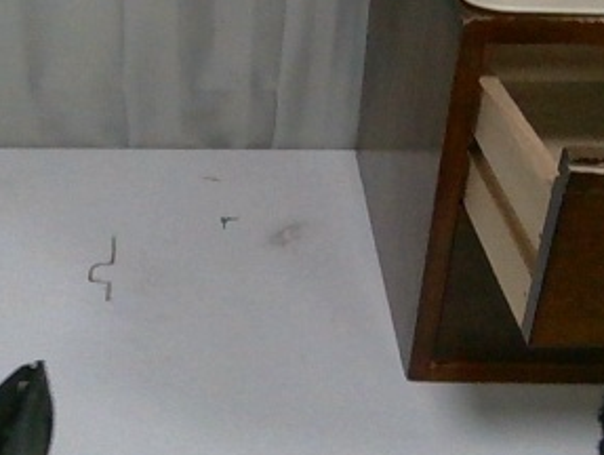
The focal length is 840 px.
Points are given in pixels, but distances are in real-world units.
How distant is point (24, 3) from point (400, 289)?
34.4cm

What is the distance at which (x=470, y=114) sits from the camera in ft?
1.270

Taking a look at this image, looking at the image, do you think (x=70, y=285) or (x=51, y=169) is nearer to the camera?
(x=70, y=285)

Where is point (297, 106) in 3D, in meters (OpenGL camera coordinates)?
(-0.004, 0.097, -0.671)

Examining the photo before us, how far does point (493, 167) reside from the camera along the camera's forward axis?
0.366m

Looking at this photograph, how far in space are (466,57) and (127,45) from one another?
32.9cm

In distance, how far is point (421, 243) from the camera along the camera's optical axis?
0.438 metres

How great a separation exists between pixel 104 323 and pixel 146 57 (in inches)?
8.86

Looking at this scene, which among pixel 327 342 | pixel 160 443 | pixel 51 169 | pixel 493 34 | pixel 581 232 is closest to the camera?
pixel 581 232

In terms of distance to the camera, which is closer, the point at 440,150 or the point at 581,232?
the point at 581,232

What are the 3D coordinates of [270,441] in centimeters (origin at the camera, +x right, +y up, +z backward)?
(-1.7, -10.9, -43.6)

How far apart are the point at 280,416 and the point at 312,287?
12.2 centimetres

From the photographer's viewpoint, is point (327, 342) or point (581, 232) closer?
point (581, 232)

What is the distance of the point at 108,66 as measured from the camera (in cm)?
63.9

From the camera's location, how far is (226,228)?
615mm

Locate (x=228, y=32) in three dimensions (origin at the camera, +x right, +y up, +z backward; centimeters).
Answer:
(-5.6, 14.8, -63.1)

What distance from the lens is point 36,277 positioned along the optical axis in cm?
54.5

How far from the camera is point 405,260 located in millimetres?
485

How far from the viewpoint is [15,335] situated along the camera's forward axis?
49.4cm

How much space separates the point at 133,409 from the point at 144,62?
0.293 m

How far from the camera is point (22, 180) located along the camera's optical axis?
25.77 inches

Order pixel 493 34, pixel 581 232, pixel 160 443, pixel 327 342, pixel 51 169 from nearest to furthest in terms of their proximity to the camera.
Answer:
pixel 581 232
pixel 493 34
pixel 160 443
pixel 327 342
pixel 51 169

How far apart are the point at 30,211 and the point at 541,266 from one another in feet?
1.388
